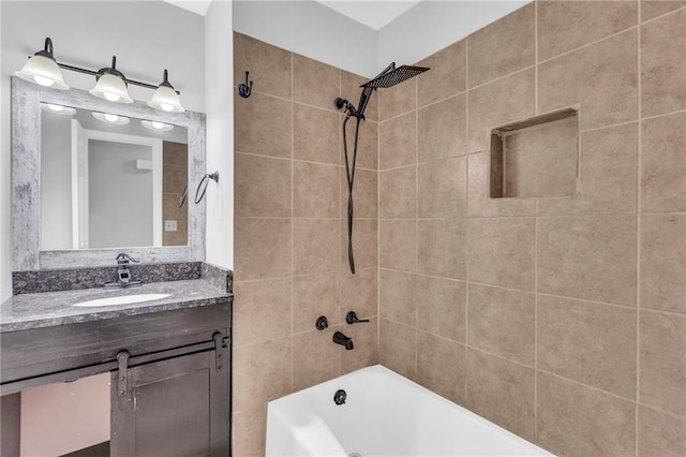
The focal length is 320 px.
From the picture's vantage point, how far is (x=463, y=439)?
151 cm

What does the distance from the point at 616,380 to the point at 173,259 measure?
2185 mm

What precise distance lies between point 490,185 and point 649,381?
2.94 ft

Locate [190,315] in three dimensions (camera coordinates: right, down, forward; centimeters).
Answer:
(-71, 40, 149)

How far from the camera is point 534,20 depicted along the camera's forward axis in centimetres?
135

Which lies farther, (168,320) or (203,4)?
(203,4)

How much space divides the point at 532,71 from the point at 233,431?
7.13 ft

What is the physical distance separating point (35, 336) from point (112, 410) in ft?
1.41

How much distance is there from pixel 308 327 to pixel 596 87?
66.9 inches

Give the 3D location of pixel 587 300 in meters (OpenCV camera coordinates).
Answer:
(0.92, 0.27, 1.21)

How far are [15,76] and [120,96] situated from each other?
1.40 feet

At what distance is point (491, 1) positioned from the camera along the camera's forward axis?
149cm

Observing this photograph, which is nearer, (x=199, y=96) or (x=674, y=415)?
(x=674, y=415)

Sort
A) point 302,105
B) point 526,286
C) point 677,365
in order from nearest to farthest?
point 677,365
point 526,286
point 302,105

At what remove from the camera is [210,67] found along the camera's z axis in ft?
6.29

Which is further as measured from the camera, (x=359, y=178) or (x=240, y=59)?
(x=359, y=178)

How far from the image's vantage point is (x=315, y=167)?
185cm

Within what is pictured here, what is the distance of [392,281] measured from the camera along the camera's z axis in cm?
203

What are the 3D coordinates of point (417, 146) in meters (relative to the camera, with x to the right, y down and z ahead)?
(0.43, -0.47, 1.86)

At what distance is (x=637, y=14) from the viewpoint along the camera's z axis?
42.9 inches

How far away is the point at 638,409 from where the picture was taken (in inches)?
42.9

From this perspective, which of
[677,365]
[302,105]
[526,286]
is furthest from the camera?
[302,105]

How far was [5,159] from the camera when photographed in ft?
4.85
